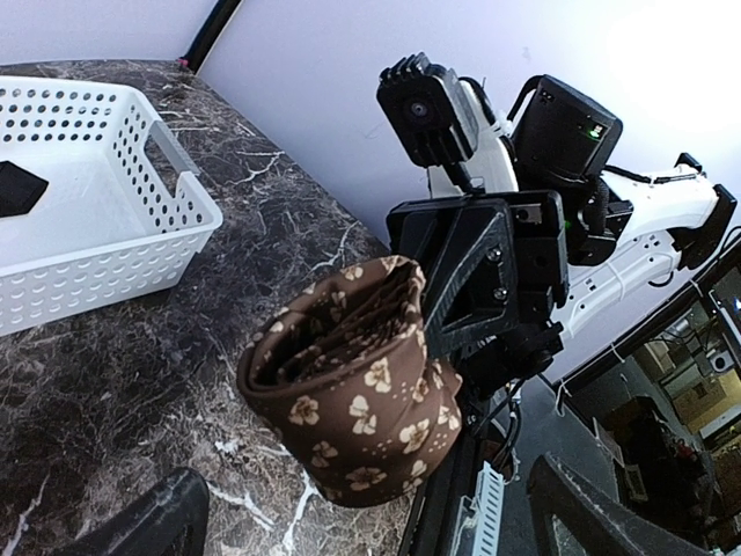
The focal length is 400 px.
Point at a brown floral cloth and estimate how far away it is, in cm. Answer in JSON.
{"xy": [338, 375], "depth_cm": 10.5}
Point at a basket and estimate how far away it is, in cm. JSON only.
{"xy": [140, 225], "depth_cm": 33.3}
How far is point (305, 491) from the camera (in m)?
0.28
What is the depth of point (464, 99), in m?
0.17
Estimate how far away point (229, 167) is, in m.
0.50
